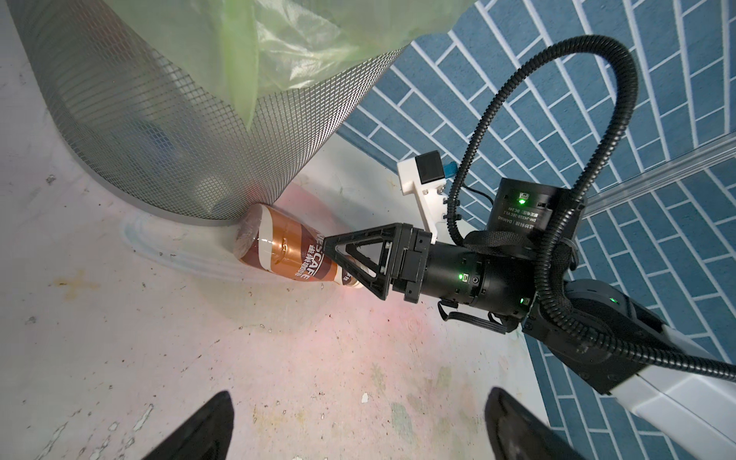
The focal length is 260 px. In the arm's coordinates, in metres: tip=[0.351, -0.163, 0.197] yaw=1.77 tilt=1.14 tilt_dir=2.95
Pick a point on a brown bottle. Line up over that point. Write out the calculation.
Brown bottle: at (283, 246)
Spot straight below the gripper: (214, 410)
Error right in the image ≈ 0.014 m
Error up in the image ≈ 0.128 m
Image right, in the arm's axes = (cos(yaw), sin(yaw)) = (cos(1.77), sin(1.77)) = (-0.198, 0.980)
Image up, in the arm's axes = (-sin(yaw), cos(yaw)) = (-0.980, -0.198)
Move = error right × image right + error up × image up = 0.014 × (-0.198, 0.980) + 0.128 × (-0.980, -0.198) = (-0.128, -0.012) m
Target = tip + move = (0.351, -0.163) + (-0.128, -0.012) = (0.223, -0.175) m
Distance to move = √((-0.128)² + (-0.012)²) = 0.129 m
Lined up before moving (within 0.02 m)? 0.129 ≥ 0.02, so no
